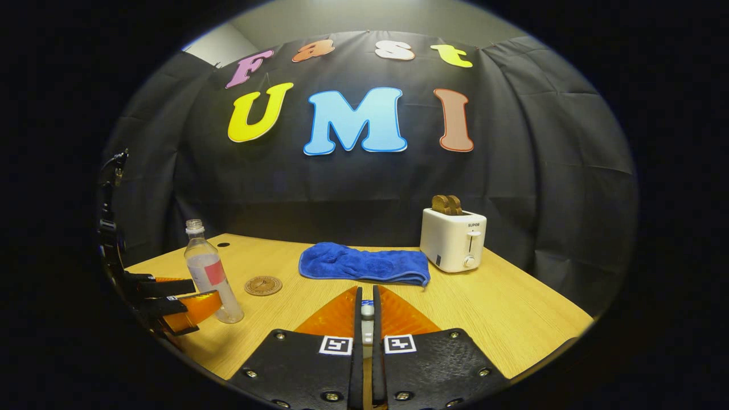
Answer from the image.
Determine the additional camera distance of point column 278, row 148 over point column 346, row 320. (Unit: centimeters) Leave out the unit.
51.7
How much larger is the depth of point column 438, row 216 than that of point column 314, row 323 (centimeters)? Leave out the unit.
38.9
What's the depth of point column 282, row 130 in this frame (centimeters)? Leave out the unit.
58.5
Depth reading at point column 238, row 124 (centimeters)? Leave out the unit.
55.9
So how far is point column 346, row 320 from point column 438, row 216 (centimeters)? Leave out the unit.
44.1
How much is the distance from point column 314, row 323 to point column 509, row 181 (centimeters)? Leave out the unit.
76.5
